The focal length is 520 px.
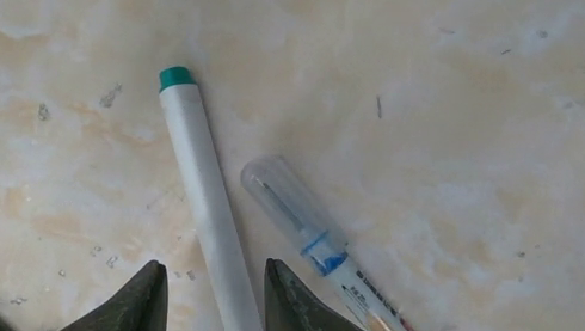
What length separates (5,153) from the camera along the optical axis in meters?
0.17

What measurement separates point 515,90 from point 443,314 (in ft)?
0.25

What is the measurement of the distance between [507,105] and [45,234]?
6.39 inches

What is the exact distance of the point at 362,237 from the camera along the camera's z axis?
175 mm

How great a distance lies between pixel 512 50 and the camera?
0.585 feet

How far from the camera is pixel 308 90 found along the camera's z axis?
0.579 feet

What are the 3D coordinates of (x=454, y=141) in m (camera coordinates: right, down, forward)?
(0.052, -0.007, 0.177)

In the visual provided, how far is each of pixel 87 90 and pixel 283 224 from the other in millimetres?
82

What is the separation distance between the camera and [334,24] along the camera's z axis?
0.18m

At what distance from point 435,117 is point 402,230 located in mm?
38

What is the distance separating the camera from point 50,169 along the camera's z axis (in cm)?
17.4

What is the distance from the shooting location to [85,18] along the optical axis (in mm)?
176

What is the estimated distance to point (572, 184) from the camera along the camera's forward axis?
177mm

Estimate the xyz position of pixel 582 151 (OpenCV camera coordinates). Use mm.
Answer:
(92, -4, 178)

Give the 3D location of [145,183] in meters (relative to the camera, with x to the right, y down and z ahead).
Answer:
(-0.051, 0.006, 0.174)

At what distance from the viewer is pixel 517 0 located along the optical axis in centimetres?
17.9

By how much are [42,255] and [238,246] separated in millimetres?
71

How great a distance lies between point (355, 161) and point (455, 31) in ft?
0.17
